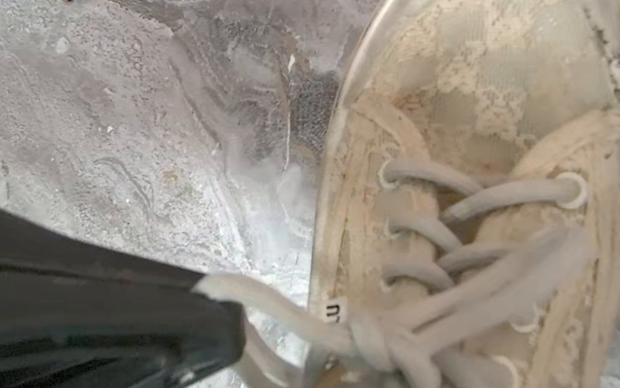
Operator: Estimate the real-world distance between the spot at <320, 364> and the spot at <525, 69>.
[A] 20.5 cm [B] 85.9 cm [C] 42.0 cm [D] 10.0 cm
Robot: [D]
Operator: Estimate the real-world distance between the spot at <472, 195> and the spot at <545, 273>.
[A] 2.5 cm [B] 5.4 cm [C] 11.9 cm
Robot: [A]
Operator: Estimate the real-world distance between the spot at <90, 64> and the spot at <578, 219>.
[A] 17.3 cm [B] 7.7 cm [C] 11.5 cm [D] 25.9 cm
Robot: [D]
Operator: What's the range from the camera to the spot at <90, 64>?
[A] 18.4 cm [B] 28.1 cm [C] 42.9 cm [D] 65.5 cm
Robot: [B]
Operator: the spot at <525, 69> further from lens than the spot at <320, 364>
[A] No [B] Yes
Robot: [B]
